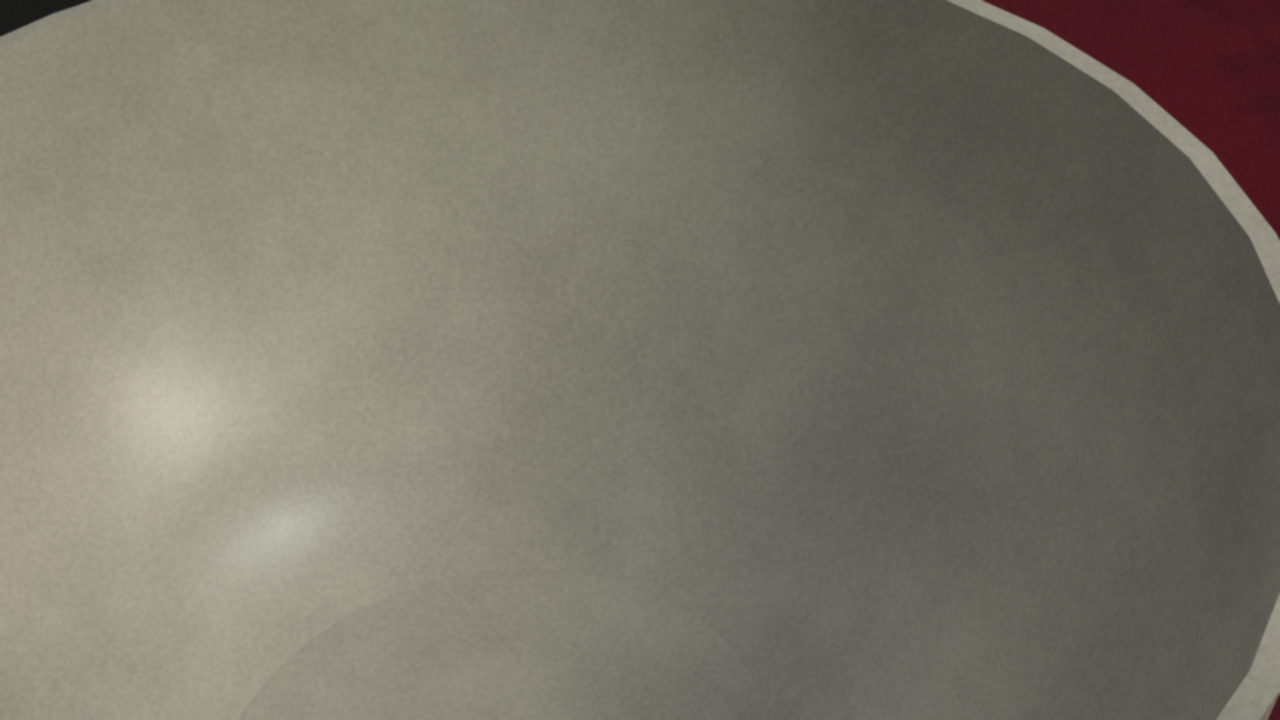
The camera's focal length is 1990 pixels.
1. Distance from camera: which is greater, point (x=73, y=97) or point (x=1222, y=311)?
Point (x=73, y=97).
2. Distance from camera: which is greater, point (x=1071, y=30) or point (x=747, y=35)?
Point (x=1071, y=30).
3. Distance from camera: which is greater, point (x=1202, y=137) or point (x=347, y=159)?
Point (x=1202, y=137).
